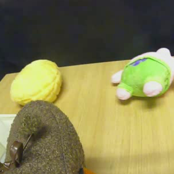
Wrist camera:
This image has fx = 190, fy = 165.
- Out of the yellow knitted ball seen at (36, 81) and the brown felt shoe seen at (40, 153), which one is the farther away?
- The yellow knitted ball
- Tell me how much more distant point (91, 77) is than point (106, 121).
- Around 6.9 in
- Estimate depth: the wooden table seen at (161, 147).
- Around 13.9 in
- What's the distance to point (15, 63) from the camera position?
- Around 35.1 in
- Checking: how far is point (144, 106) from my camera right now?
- Around 18.2 in
